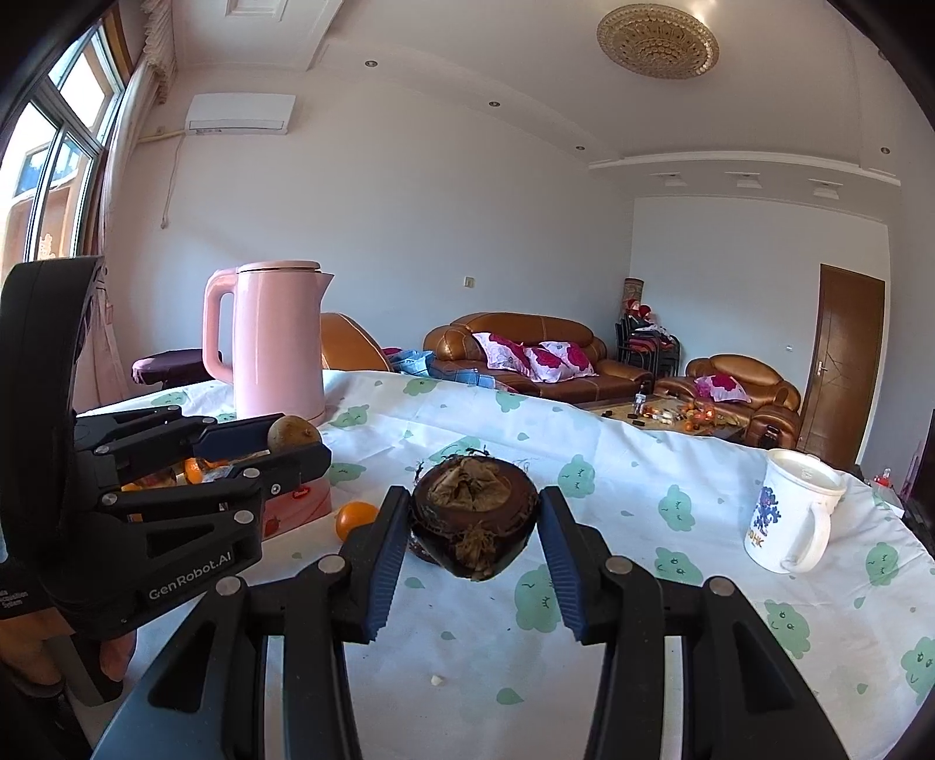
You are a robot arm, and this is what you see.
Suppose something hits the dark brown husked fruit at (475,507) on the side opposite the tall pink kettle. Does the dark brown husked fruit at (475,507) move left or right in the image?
left

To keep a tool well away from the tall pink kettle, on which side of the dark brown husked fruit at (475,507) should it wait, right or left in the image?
right

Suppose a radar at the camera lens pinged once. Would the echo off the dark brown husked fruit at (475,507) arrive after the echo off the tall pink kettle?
no

